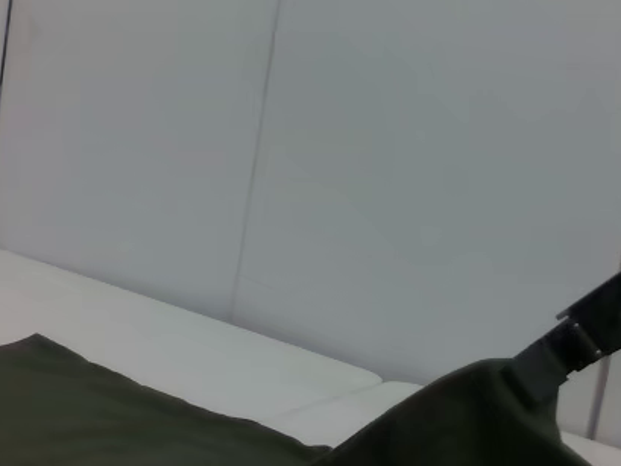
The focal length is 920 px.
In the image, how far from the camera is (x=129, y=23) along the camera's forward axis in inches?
42.37

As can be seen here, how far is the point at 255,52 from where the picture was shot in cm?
99.5

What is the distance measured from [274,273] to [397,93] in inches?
9.17

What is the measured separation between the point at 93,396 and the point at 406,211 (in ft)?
1.224

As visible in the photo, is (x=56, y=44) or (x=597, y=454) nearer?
(x=597, y=454)

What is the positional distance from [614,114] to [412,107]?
0.188 meters

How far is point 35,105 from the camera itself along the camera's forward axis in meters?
1.149

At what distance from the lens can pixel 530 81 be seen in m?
0.848

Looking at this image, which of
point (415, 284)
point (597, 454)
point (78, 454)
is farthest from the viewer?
point (415, 284)

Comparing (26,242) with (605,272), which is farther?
(26,242)

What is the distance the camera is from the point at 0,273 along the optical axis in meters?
1.036

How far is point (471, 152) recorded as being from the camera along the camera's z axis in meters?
0.876

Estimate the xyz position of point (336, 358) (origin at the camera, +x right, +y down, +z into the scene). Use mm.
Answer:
(26, 128, 945)

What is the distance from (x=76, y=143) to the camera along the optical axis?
1.121m

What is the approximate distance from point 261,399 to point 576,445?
0.265 meters

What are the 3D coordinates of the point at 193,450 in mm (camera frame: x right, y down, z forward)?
(-76, 142, 606)

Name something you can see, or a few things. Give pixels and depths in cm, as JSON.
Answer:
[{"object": "pale wall panels", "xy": [170, 66], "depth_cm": 105.1}]

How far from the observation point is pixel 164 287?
1062mm
